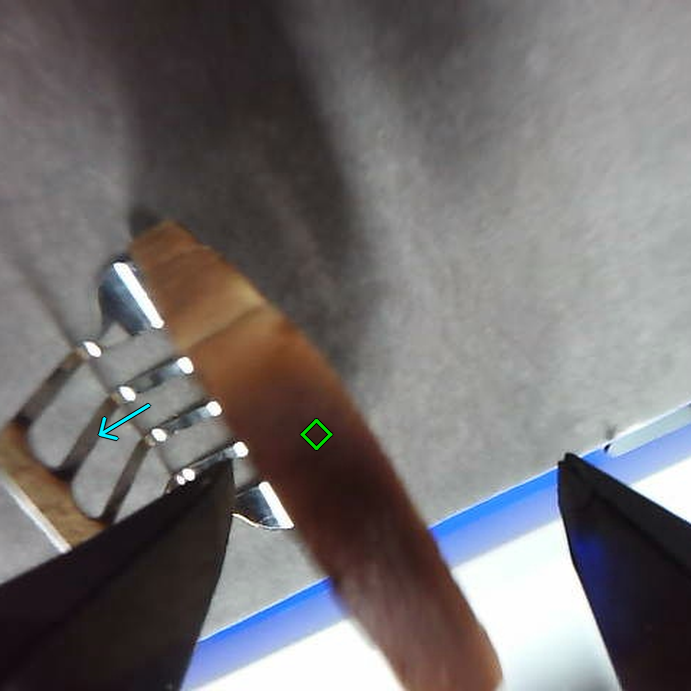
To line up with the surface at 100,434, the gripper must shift left.
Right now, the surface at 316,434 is 3 centimetres from the gripper tips.
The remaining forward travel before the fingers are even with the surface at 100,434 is 9 centimetres.
